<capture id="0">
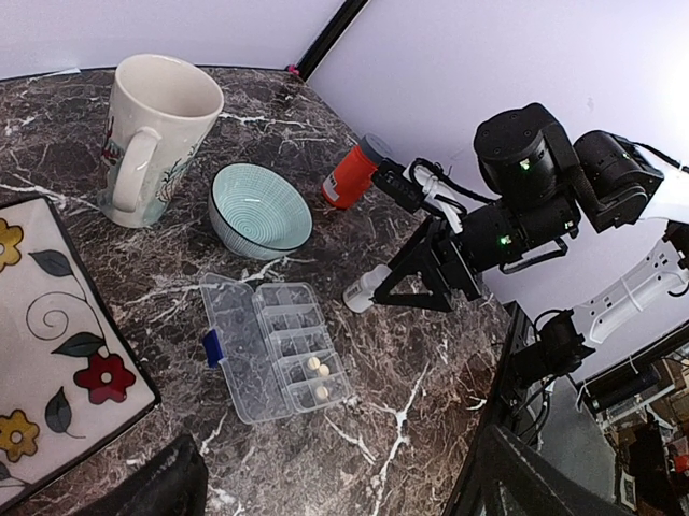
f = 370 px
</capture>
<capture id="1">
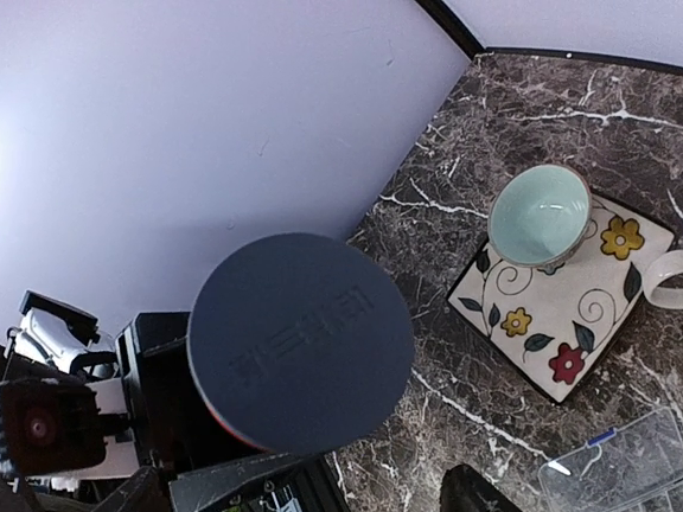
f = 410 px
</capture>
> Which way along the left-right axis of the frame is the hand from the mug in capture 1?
left
